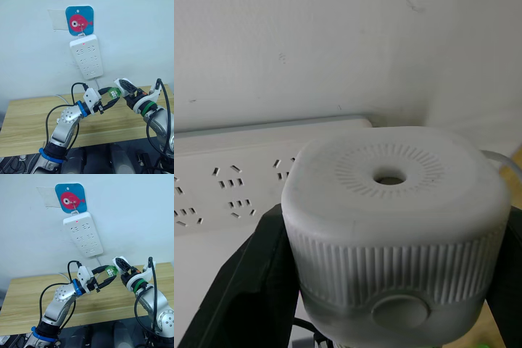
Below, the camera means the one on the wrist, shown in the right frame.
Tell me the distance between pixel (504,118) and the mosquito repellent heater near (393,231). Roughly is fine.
Approx. 24 centimeters.
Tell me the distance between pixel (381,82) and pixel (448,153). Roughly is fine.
Approx. 12 centimeters.
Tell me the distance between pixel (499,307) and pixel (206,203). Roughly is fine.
Approx. 20 centimeters.
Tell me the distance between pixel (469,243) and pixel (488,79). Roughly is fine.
Approx. 19 centimeters.
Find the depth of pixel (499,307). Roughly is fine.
Approx. 7 centimeters.
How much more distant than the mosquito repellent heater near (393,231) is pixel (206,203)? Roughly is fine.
Approx. 15 centimeters.
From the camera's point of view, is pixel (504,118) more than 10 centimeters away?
Yep.
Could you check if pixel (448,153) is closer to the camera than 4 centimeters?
Nope.
